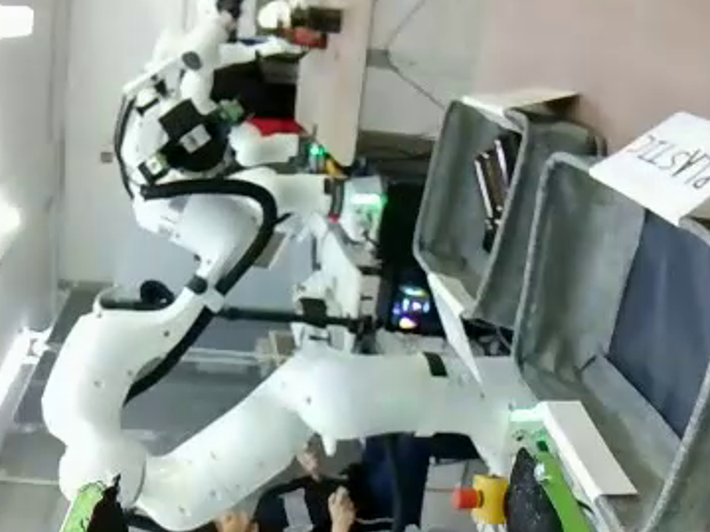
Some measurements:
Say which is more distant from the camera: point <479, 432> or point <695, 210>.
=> point <479, 432>
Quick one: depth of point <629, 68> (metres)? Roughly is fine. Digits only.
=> 0.67
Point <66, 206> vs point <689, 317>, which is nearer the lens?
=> point <689, 317>
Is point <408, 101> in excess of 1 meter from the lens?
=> yep
